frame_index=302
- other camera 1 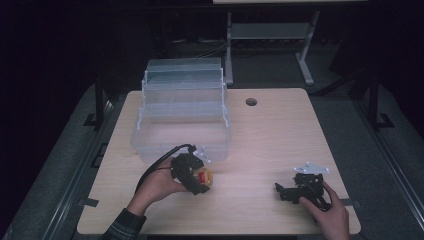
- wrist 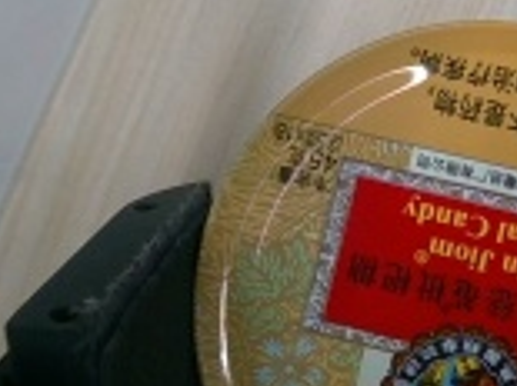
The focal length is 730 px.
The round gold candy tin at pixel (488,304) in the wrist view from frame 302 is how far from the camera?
0.078 metres
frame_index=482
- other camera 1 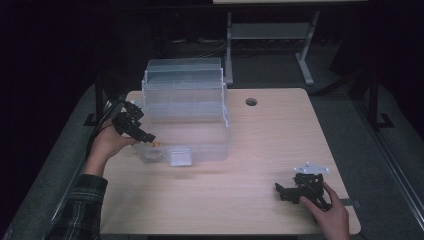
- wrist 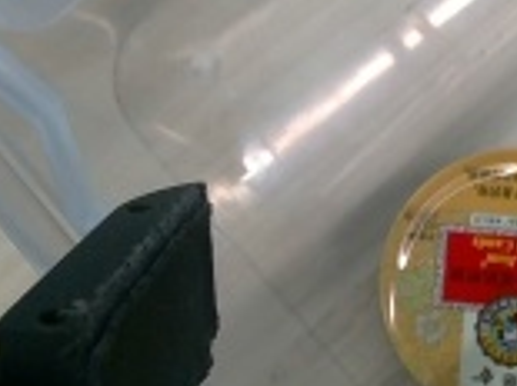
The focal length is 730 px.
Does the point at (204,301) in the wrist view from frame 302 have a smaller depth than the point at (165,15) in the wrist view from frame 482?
yes
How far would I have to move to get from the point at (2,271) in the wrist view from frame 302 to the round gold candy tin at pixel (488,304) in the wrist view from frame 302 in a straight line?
0.122 metres
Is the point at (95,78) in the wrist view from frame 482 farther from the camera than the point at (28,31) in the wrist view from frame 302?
yes
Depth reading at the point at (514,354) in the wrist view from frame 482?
0.172 metres
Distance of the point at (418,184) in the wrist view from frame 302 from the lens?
0.080 metres
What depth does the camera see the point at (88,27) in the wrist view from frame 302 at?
0.175 metres
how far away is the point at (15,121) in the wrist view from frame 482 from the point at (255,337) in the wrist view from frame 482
0.103 metres
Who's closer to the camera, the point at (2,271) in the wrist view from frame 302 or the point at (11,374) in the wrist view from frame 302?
the point at (11,374) in the wrist view from frame 302
